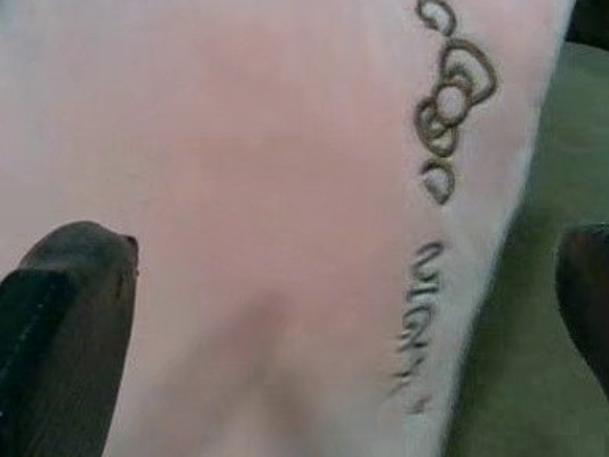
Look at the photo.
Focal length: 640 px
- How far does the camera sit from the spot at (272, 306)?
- 19 cm.
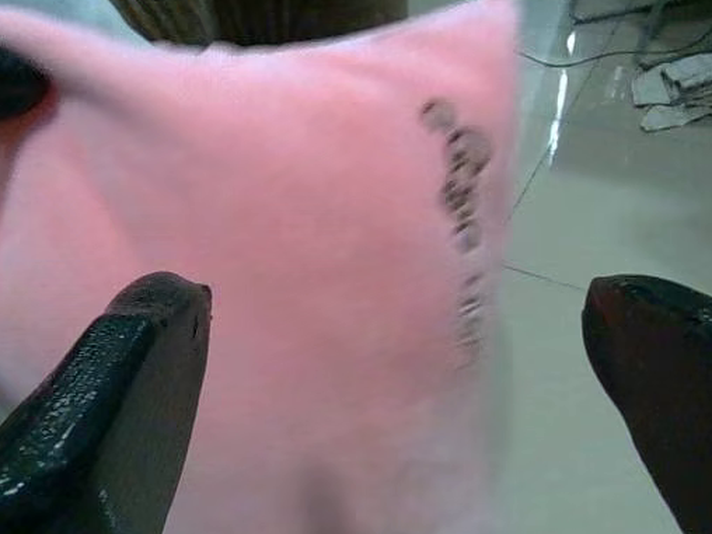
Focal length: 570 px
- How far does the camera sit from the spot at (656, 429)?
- 8 cm.
